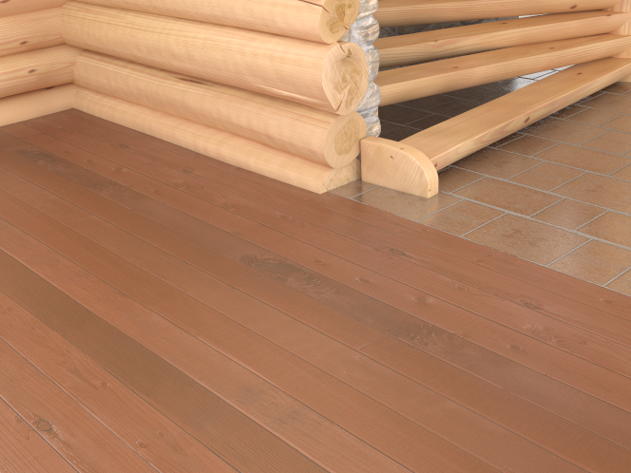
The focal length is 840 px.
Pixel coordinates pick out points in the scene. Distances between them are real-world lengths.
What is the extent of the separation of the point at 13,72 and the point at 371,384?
4.68 meters

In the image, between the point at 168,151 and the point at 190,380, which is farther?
the point at 168,151

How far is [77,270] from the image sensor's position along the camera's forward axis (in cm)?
429

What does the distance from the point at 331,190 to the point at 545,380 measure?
2.20 meters

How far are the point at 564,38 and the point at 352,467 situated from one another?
192 inches

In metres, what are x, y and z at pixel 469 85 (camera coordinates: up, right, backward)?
(1.06, 1.09, -5.94)

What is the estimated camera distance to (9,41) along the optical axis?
21.7 feet

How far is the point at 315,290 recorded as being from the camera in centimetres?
396

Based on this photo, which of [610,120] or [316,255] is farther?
[610,120]

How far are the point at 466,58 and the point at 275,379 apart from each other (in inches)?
142

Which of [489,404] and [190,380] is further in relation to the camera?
[190,380]

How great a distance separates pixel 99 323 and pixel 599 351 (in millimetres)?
2143

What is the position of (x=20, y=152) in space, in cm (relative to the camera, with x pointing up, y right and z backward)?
(61, -213, -609)

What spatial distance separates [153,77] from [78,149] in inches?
30.2

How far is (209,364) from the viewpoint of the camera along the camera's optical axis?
344cm

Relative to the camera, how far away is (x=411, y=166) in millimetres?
4896

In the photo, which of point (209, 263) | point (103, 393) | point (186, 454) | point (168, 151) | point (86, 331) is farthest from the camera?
point (168, 151)

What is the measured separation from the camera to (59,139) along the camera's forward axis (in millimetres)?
6333

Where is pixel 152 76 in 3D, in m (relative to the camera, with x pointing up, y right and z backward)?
(1.19, -1.21, -6.25)

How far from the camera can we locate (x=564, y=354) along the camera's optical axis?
3362mm

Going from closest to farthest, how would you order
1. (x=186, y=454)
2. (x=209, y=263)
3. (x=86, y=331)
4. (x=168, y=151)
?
(x=186, y=454)
(x=86, y=331)
(x=209, y=263)
(x=168, y=151)

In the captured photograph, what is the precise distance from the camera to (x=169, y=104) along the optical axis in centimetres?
609

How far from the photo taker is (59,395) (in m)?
3.29
